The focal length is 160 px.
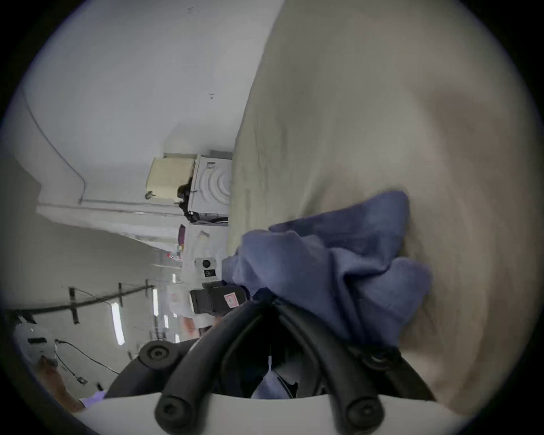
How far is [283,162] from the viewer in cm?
21.7

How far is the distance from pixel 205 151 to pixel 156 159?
528mm

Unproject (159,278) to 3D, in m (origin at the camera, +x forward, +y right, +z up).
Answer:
(4.481, -3.910, -2.112)

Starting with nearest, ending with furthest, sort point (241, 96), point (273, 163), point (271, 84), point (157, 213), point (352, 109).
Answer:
point (352, 109) → point (273, 163) → point (271, 84) → point (241, 96) → point (157, 213)

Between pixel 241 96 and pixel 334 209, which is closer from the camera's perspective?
pixel 334 209

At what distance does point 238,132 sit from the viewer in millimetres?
1175

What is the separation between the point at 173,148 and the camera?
135.3 centimetres

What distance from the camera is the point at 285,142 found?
212 millimetres

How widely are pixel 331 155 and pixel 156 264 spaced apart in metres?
6.31

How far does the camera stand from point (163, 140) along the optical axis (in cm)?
120.3

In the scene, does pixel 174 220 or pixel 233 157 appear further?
pixel 174 220

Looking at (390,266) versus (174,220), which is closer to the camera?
(390,266)

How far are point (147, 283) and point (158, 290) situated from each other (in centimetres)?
50.0

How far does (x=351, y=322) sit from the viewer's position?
65mm

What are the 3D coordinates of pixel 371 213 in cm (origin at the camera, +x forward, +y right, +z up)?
(7.8, 5.4, 0.2)

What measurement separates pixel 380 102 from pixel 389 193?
0.06 meters

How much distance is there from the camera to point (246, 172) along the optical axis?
0.52m

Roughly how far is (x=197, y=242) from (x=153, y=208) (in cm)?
131.6

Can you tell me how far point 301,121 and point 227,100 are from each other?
1.12 meters

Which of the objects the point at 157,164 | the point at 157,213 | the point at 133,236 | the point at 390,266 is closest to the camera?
the point at 390,266

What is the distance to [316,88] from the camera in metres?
0.13

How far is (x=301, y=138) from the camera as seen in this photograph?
16.8 centimetres

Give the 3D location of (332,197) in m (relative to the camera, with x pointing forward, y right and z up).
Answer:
(0.117, 0.046, 0.015)
